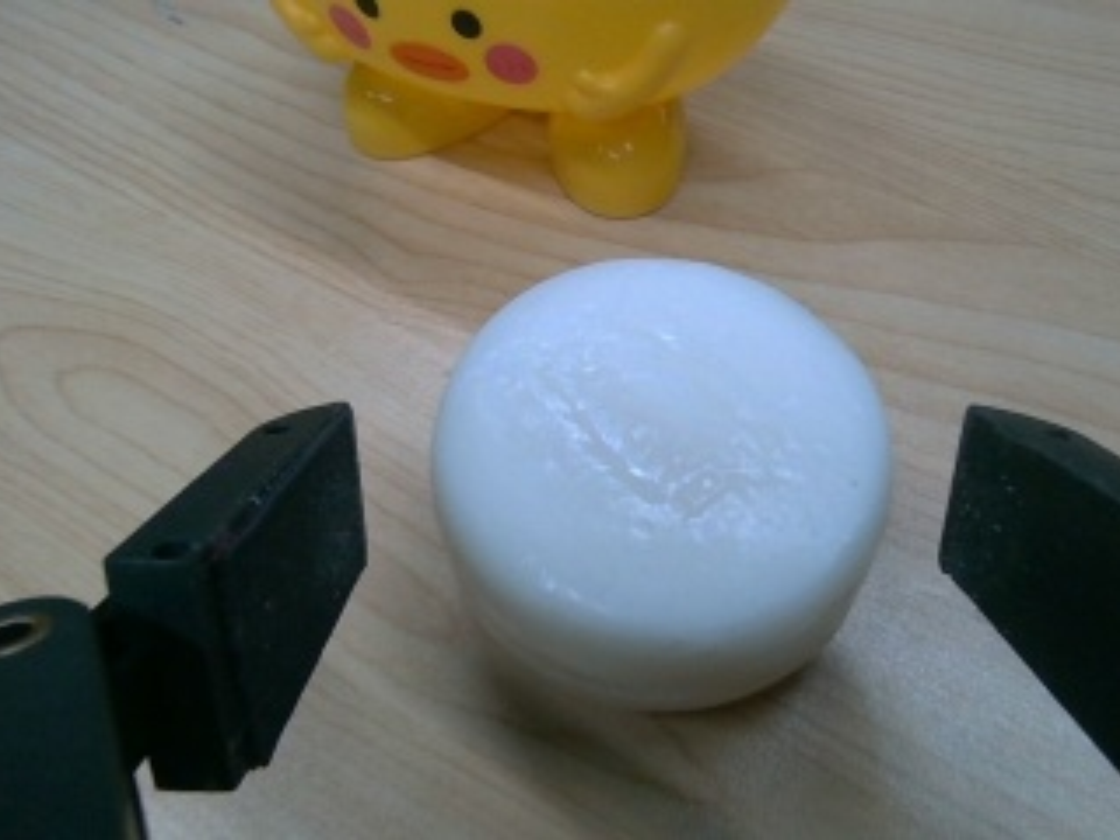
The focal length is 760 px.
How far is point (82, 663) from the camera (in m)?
0.06
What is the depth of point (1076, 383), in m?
0.15
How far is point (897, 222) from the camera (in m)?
0.17
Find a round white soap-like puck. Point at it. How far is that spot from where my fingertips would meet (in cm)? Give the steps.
Where the fingertips would meet: at (650, 464), depth ~ 11.2 cm
Round white soap-like puck: at (659, 446), depth ~ 10.0 cm
Ahead = object depth - fingertip depth = 10.0 - 11.2 = -1.2 cm
Right of the fingertips ~ 0.0 cm
Down from the fingertips ~ -0.3 cm
Distance = sqrt(ahead**2 + right**2 + down**2) = sqrt((-1.2)**2 + 0.0**2 + (-0.3)**2) = 1.2 cm
